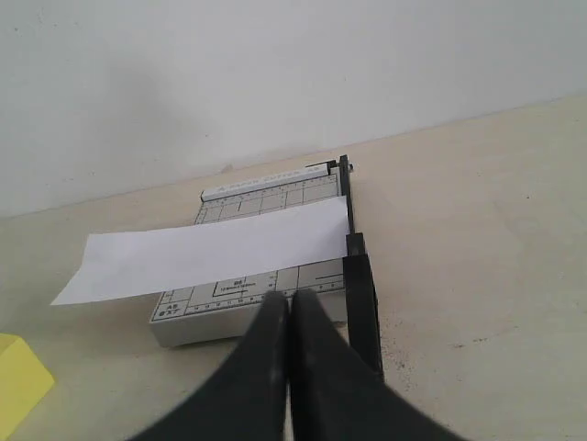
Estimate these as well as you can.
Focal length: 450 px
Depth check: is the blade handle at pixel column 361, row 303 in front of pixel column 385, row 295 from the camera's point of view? Yes.
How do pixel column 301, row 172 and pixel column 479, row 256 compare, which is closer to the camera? pixel column 479, row 256
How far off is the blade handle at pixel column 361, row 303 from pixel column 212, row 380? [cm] Best guess: 23.1 centimetres.
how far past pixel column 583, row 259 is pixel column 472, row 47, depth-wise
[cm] 21.8 centimetres.
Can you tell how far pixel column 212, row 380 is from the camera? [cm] 7.5 centimetres or so.
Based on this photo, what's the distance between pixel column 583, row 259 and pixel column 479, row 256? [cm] My estimate is 7.8 centimetres.
